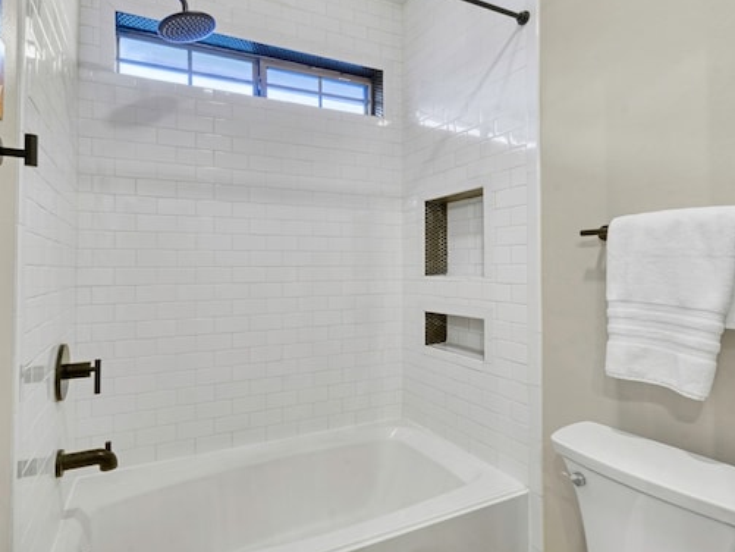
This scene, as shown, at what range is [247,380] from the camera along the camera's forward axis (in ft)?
7.23

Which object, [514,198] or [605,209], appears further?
[514,198]

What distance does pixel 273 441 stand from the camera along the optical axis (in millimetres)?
2267

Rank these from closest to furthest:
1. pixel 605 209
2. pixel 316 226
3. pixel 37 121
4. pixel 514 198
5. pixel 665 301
1. pixel 37 121
2. pixel 665 301
3. pixel 605 209
4. pixel 514 198
5. pixel 316 226

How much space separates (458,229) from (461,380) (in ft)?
2.68

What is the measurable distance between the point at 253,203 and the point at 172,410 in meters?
1.13

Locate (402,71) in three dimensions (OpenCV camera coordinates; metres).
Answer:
(0.21, -1.30, 2.64)

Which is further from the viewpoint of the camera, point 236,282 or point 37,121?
point 236,282

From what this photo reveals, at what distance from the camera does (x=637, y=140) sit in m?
1.45

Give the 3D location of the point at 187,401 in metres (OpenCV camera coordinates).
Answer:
(-0.92, 0.63, 2.06)

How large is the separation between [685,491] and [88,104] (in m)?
2.57

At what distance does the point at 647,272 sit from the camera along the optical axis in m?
1.27

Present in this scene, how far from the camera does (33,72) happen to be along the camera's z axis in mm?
943

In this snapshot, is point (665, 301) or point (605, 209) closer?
point (665, 301)

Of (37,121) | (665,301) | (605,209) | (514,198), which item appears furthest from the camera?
(514,198)

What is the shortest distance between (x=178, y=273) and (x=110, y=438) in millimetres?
828

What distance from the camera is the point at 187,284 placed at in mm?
2058

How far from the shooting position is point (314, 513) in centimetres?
217

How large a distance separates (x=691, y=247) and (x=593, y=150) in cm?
55

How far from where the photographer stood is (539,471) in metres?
1.79

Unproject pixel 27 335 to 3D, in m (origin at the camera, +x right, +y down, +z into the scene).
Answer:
(-0.79, 0.14, 0.91)

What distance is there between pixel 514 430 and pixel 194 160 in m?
1.99

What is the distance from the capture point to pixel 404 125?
2.62 metres
